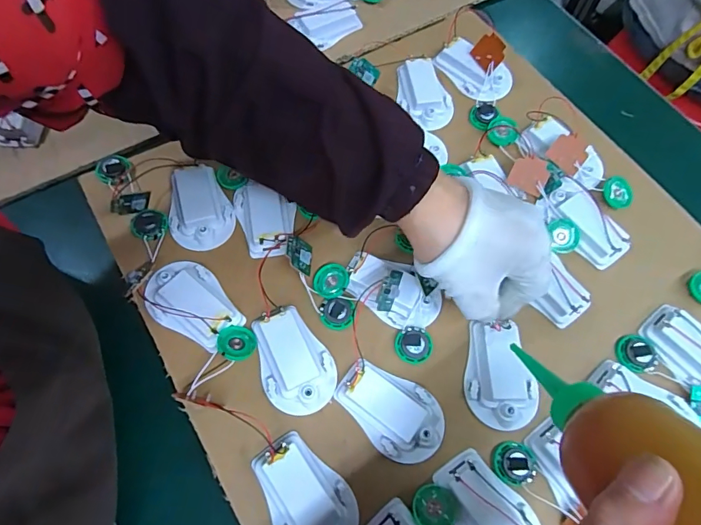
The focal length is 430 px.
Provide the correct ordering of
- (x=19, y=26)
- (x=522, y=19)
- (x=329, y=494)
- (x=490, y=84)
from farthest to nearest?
(x=522, y=19), (x=490, y=84), (x=329, y=494), (x=19, y=26)

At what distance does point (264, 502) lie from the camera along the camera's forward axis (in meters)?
0.287

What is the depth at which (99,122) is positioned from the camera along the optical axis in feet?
1.355

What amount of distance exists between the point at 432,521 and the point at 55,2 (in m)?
0.361

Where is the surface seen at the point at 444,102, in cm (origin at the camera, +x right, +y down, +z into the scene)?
(9.0, -15.5, 42.3)

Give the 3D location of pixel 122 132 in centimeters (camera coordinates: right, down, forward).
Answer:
(-22.4, -12.7, 42.3)

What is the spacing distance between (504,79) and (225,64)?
0.965 ft

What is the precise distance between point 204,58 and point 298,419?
24.1 cm

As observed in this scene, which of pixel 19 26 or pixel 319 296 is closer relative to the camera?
pixel 19 26

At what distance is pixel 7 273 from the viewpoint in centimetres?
22.7

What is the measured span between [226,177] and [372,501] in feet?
0.926

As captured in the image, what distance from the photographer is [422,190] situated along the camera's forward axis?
26.3 centimetres

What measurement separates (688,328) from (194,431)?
14.38 inches

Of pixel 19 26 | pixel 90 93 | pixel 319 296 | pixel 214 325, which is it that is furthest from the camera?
pixel 319 296

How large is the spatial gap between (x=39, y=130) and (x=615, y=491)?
18.96 inches

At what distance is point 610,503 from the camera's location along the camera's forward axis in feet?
0.507

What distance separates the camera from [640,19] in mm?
729

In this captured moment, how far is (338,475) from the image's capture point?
0.295 m

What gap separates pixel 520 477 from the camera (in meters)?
0.296

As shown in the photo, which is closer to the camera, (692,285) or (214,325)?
(214,325)

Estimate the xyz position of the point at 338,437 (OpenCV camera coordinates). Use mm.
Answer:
(-9, 125, 307)

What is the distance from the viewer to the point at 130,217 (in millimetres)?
359

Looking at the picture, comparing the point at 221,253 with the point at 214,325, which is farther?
the point at 221,253
